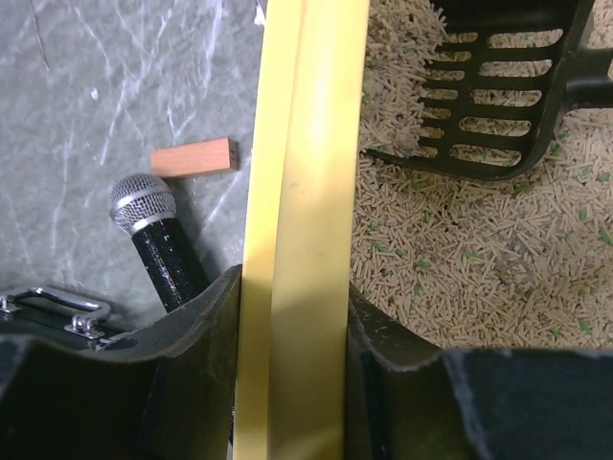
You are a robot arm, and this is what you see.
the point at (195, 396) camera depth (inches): 3.2
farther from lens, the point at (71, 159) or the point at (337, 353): point at (71, 159)
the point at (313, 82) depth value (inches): 4.1
